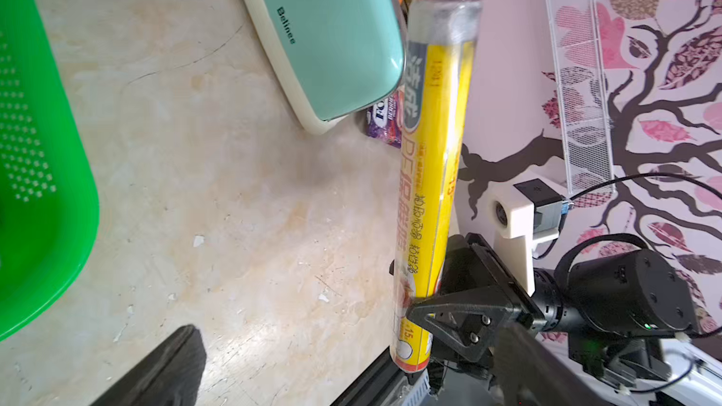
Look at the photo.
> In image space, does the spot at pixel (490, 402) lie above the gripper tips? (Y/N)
N
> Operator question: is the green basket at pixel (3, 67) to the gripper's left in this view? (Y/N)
Y
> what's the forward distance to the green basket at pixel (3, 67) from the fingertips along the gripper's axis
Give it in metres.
0.145 metres
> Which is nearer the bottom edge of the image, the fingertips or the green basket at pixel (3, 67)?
the fingertips
